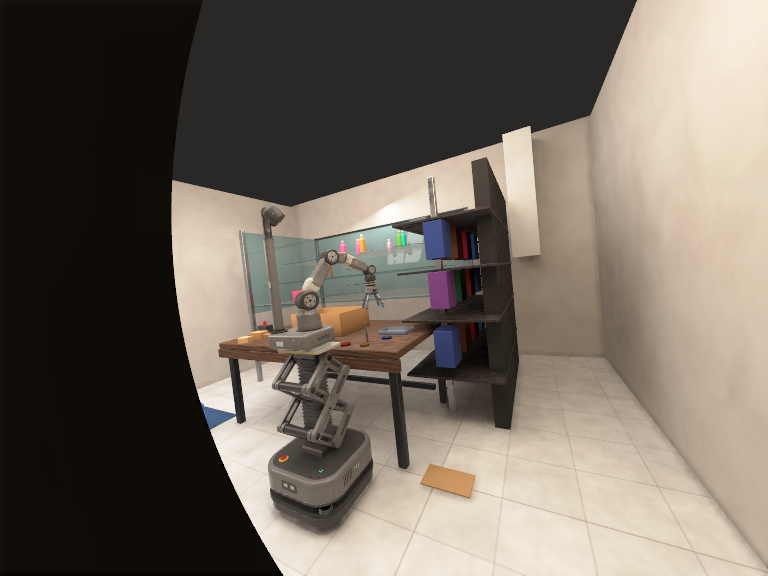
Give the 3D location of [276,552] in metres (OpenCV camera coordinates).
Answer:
(-0.464, 1.142, 1.170)

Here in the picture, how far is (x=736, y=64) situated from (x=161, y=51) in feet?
5.328

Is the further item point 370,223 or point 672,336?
point 370,223

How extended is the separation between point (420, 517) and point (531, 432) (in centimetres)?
98.5

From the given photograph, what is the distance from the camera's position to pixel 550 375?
266.7cm

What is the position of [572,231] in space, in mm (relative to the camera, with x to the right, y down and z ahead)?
(2096, -628, 3013)

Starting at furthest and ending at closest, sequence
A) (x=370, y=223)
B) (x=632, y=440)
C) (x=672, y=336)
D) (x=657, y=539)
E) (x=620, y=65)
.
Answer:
(x=370, y=223) → (x=620, y=65) → (x=632, y=440) → (x=672, y=336) → (x=657, y=539)

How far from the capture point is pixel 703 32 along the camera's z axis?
1028 millimetres

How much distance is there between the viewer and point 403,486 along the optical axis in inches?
57.53

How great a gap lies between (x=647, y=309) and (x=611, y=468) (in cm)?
100.5

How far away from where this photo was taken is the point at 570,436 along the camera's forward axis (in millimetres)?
1727

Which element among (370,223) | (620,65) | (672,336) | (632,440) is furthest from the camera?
(370,223)

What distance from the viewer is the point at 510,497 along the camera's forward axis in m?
1.323

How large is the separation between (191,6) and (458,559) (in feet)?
5.047

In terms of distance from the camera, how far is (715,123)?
3.294ft

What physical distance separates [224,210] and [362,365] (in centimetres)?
339.7

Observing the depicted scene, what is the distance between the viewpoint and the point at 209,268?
11.641ft

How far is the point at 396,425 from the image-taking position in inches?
62.14

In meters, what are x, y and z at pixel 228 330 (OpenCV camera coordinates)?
(-2.129, 0.582, 3.708)

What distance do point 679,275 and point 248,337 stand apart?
107.07 inches

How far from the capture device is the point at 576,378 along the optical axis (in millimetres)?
2542

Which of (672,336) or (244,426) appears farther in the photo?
(244,426)

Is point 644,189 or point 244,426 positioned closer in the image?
point 644,189
